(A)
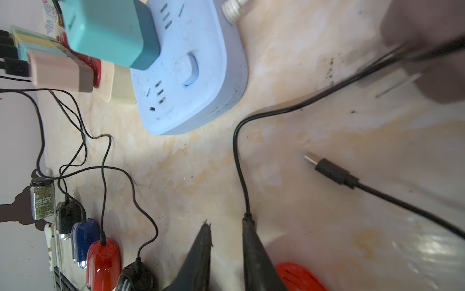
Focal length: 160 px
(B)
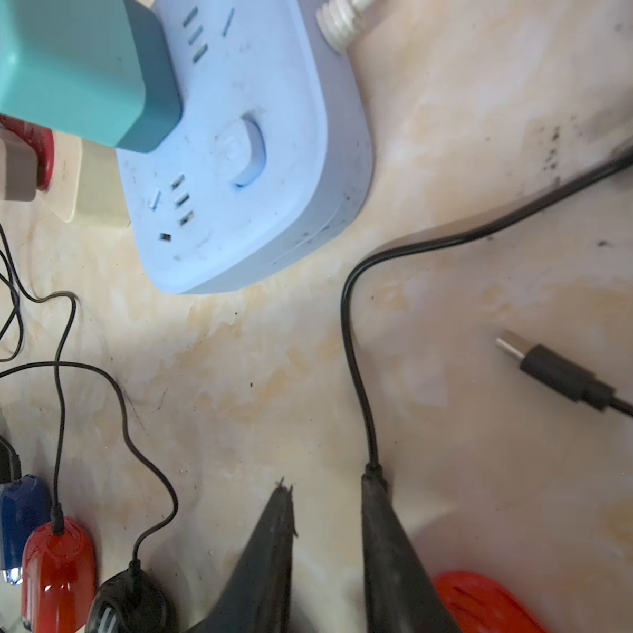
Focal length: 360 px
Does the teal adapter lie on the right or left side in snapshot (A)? Left.
